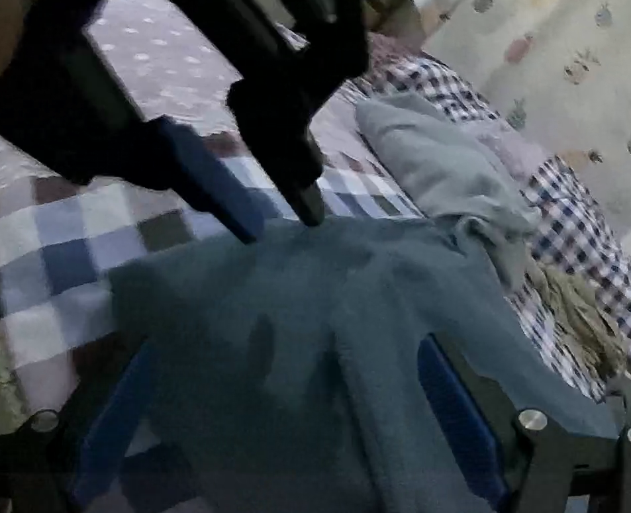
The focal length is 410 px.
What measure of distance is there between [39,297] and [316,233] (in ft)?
0.47

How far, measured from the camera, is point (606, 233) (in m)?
0.86

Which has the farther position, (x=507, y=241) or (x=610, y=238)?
(x=610, y=238)

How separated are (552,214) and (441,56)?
92.3cm

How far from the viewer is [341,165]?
1.043 ft

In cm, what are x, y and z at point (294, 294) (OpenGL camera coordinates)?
(-0.9, -1.7, -18.3)

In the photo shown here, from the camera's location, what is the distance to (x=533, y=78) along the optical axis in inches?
49.39

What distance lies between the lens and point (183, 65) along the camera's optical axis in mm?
258

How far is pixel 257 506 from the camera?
0.423 ft

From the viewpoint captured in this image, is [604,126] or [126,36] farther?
[604,126]

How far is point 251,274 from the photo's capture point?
0.18 metres

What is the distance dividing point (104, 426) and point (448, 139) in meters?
0.52

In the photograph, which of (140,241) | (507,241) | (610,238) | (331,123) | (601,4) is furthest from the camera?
(601,4)

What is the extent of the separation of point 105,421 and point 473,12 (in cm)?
176.0

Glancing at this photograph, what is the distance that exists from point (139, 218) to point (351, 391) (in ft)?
0.41

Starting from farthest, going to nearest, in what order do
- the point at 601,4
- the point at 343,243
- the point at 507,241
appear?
the point at 601,4
the point at 507,241
the point at 343,243

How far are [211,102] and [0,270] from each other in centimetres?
16.6

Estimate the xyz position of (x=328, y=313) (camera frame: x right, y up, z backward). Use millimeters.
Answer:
(6, -25, -181)

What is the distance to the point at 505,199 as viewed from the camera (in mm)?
449

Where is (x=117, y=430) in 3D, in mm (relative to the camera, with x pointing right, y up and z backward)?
(-43, -40, -78)

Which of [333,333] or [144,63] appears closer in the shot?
[333,333]

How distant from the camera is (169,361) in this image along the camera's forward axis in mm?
148

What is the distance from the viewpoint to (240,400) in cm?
14.9
